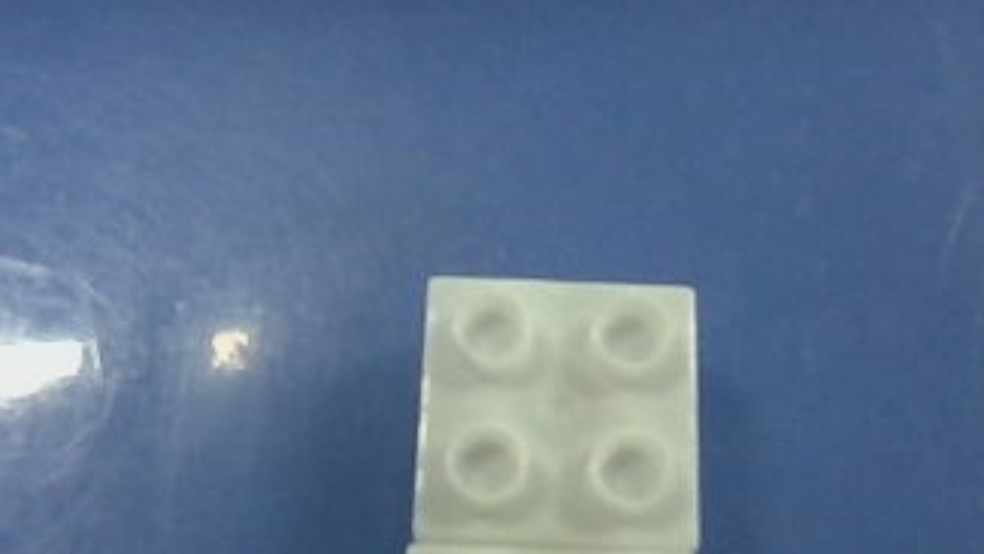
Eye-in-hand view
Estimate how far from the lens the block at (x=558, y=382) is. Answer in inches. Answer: About 6.4 inches
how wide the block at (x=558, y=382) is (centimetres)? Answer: About 3.1 centimetres
